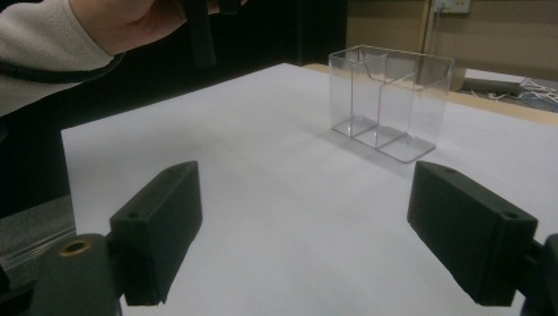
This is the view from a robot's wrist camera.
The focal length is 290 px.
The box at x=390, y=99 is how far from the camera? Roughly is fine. 30 centimeters.
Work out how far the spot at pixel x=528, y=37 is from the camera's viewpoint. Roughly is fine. 125 centimeters.
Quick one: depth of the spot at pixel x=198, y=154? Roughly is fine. 40 centimeters.
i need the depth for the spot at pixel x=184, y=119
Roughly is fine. 52 centimeters.
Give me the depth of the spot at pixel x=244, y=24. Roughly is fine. 96 centimeters.
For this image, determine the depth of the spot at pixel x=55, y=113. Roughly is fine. 74 centimeters.
